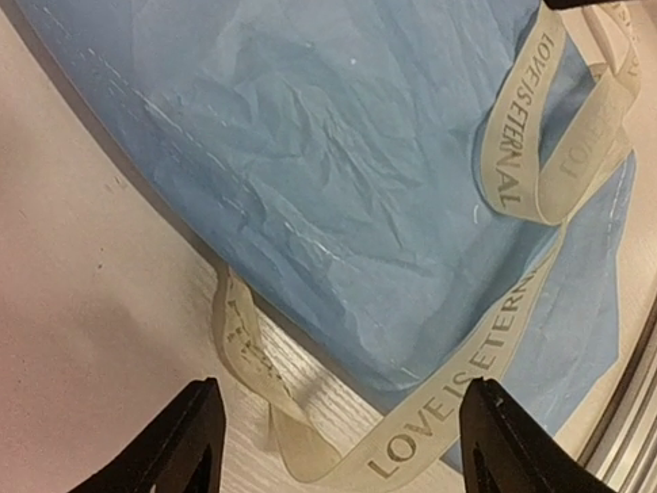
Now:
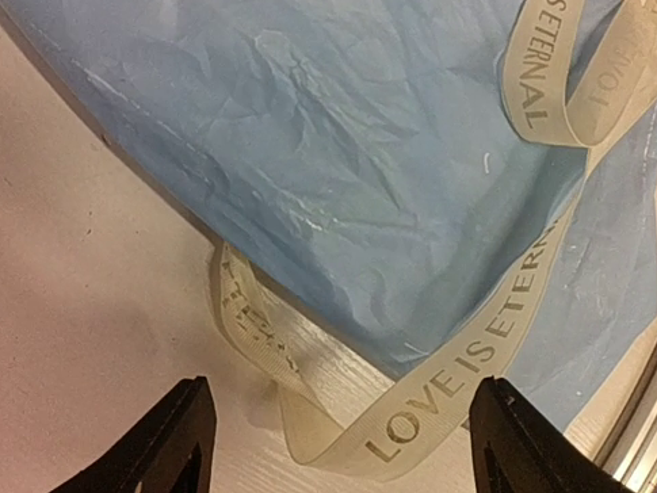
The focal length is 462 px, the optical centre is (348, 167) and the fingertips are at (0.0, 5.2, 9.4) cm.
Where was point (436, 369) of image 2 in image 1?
[428, 396]
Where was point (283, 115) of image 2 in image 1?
[314, 159]
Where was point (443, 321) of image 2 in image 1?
[435, 351]
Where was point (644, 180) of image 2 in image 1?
[608, 239]
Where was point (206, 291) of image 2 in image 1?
[209, 328]
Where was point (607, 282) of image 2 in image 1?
[573, 326]
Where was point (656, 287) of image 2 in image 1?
[616, 333]
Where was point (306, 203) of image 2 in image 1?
[328, 236]
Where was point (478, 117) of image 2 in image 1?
[471, 174]
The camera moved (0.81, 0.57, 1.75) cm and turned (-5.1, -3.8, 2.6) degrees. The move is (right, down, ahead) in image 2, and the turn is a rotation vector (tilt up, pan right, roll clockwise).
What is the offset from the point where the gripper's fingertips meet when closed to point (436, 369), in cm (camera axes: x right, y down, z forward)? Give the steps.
Same point in image 1: (428, 396)
Lens distortion: too large to triangulate
Depth ≈ 13.4 cm
Right of the camera ≈ 2.8 cm
Down from the camera ≈ 6.3 cm
From the fingertips = (right, down, depth) - fingertips = (2.8, 6.3, 13.4) - (0.0, 5.2, 9.4) = (2.8, 1.1, 4.0) cm
Between the fingers? no
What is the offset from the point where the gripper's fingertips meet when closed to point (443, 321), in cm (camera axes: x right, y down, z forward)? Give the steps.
Same point in image 1: (435, 351)
Lens distortion: too large to triangulate
Depth ≈ 14.2 cm
Right of the camera ≈ 3.1 cm
Down from the camera ≈ 5.0 cm
From the fingertips = (right, down, depth) - fingertips = (3.1, 5.0, 14.2) - (0.0, 5.2, 9.4) = (3.1, -0.2, 4.8) cm
Between the fingers? no
